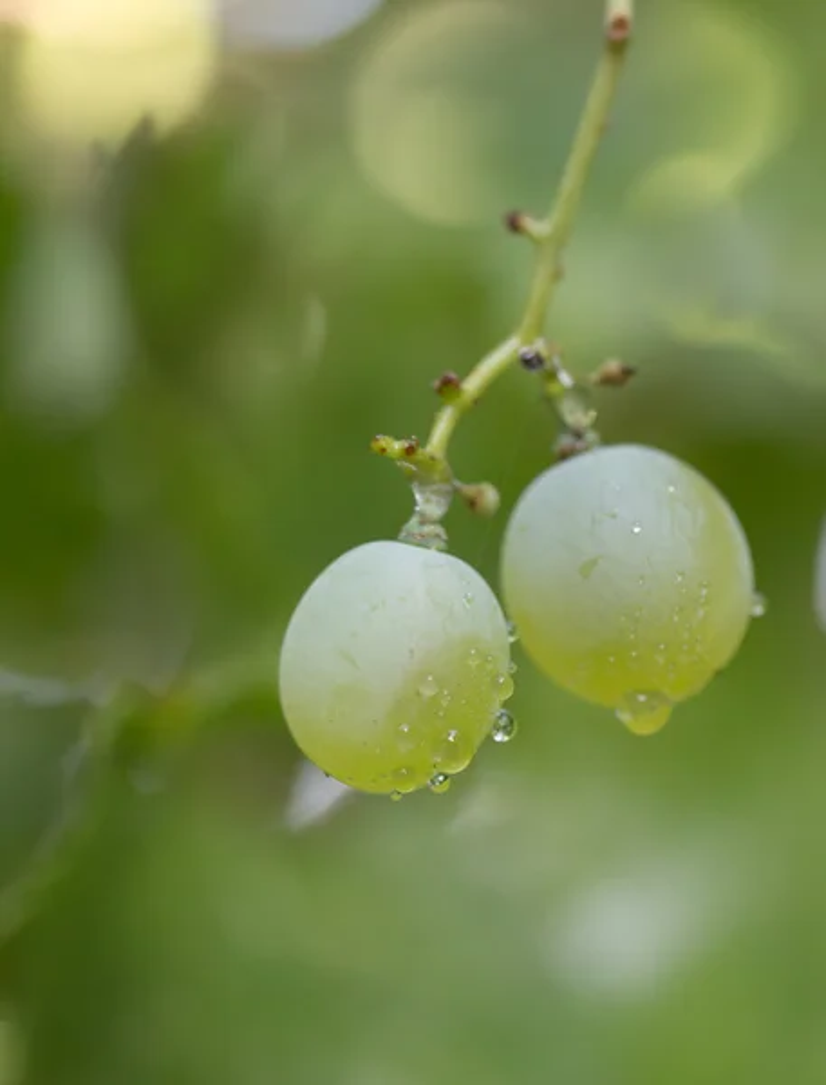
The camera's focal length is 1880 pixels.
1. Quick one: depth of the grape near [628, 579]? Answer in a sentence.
Its depth is about 135 mm.
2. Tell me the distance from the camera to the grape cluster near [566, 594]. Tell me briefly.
Somewhere near 137 mm.
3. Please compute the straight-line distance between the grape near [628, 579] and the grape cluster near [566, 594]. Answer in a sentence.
I get 5 mm.
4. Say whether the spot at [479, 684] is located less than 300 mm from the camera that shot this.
yes
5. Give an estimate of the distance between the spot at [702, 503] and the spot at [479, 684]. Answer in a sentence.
My estimate is 24 mm.
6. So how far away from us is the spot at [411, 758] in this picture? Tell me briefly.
Maybe 129 mm.
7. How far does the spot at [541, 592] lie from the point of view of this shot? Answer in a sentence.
That's 138 mm.
